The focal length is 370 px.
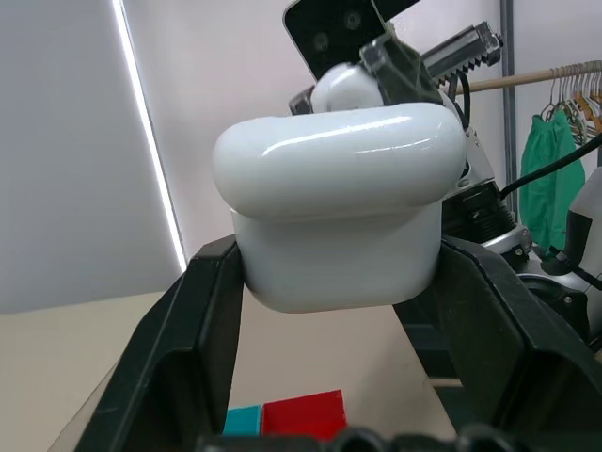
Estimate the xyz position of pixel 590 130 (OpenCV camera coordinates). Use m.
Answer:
(0.685, -0.230, 0.865)

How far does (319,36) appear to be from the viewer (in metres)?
0.163

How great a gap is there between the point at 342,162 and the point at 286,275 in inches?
1.27

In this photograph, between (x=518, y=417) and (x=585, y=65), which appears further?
(x=585, y=65)

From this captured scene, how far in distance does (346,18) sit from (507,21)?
1.055 m

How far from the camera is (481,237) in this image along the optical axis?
27.6cm

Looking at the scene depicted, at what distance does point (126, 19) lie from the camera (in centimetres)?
98.6

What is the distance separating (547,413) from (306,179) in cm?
5.9

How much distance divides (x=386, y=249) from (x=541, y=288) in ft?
0.823

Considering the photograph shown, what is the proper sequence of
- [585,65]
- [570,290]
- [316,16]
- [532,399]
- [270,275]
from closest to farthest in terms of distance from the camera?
[532,399] → [270,275] → [316,16] → [570,290] → [585,65]

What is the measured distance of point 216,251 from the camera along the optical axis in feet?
0.289

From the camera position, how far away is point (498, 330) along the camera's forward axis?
65 mm

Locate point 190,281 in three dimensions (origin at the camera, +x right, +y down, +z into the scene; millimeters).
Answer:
(-23, 11, 76)

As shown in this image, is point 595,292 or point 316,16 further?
point 595,292

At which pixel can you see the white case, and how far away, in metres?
(339, 201), 0.074 metres

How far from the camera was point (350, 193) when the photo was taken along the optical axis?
0.073 m

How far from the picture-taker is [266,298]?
9.3 cm

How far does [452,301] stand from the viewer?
0.085 meters
